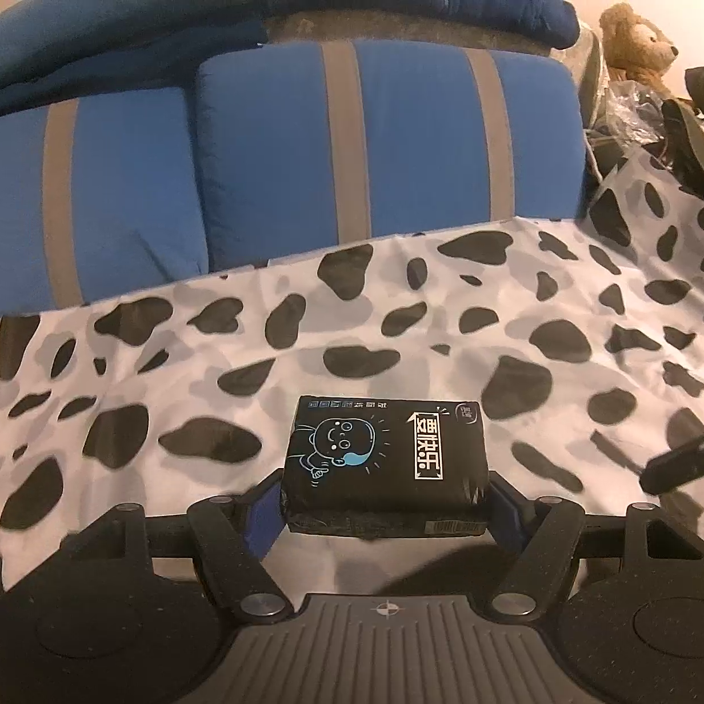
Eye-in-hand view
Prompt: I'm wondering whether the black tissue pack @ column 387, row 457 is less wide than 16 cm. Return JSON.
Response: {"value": true}

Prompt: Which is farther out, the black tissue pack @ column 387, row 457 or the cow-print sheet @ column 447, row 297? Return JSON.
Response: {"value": "cow-print sheet"}

